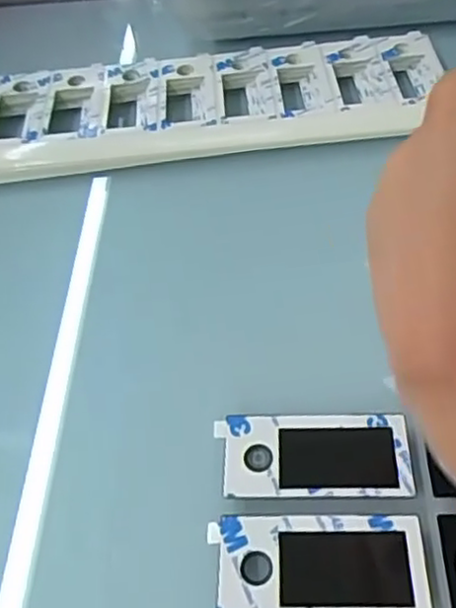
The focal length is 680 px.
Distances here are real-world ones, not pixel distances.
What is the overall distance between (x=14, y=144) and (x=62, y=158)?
0.026 m

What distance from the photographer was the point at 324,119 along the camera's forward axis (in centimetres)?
31.2

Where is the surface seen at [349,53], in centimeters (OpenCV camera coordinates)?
(6.4, -13.2, 33.9)

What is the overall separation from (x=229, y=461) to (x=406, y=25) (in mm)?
266

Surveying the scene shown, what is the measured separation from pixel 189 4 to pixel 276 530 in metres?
0.266

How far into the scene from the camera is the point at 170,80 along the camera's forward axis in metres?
0.341

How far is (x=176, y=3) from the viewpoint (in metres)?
0.346

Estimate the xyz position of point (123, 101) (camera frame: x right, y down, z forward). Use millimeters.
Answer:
(-55, -108, 348)

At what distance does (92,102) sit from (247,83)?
0.081 meters

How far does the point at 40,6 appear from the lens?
0.423 meters

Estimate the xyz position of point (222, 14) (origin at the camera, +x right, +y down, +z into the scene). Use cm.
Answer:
(-0.3, -15.9, 35.3)

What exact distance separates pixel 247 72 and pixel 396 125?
84 mm

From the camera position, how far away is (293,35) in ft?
1.204

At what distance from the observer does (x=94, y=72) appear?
0.348 m

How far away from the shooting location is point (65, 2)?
0.422m

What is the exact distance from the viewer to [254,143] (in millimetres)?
313

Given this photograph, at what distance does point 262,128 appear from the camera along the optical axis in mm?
317

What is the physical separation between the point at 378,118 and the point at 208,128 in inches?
3.19
